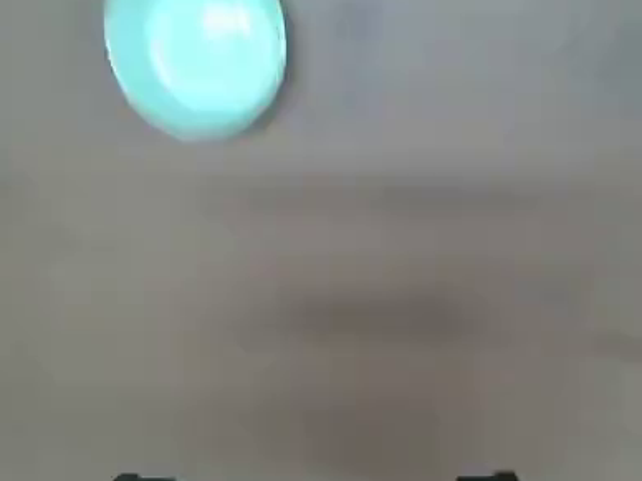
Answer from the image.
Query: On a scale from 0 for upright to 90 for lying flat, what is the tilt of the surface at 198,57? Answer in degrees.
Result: 89 degrees.
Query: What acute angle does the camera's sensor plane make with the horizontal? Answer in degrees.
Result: 15 degrees.
